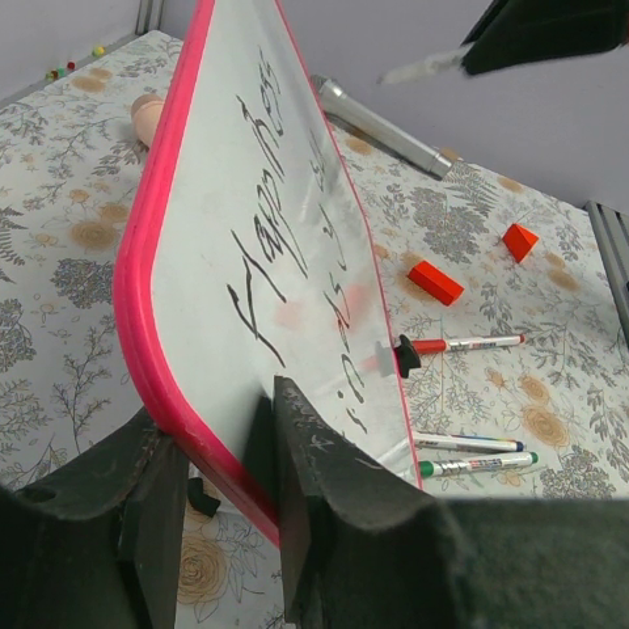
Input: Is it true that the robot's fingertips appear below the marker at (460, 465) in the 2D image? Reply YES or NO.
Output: NO.
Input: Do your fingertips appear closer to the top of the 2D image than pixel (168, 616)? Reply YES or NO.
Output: YES.
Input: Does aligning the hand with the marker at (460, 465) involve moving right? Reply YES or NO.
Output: YES
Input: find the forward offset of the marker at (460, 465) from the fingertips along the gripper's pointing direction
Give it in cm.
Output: 9.6 cm in the pointing direction.
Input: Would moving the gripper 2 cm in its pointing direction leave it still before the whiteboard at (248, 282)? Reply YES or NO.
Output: YES
